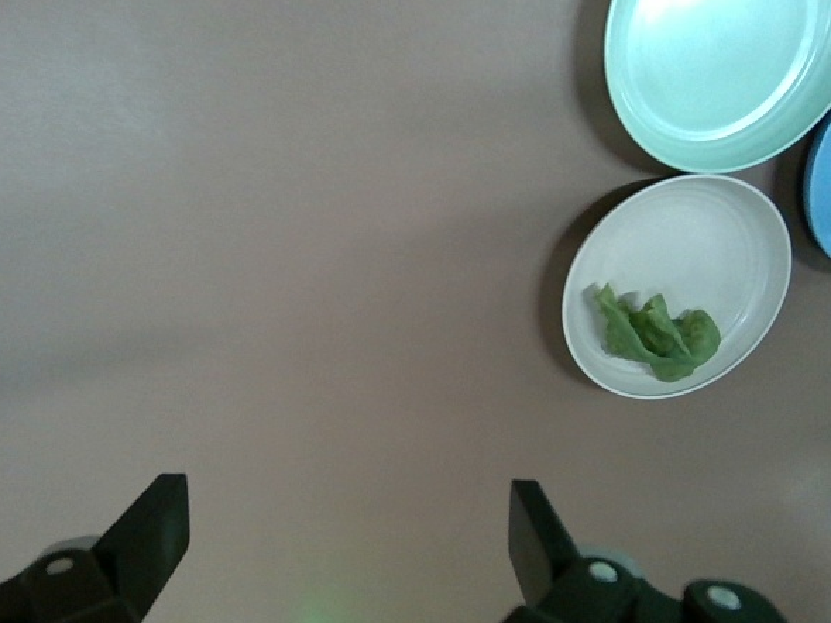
How big is the gap between the gripper tips and the mint-green plate at pixel 720,38, in meters? -> ~0.428 m.
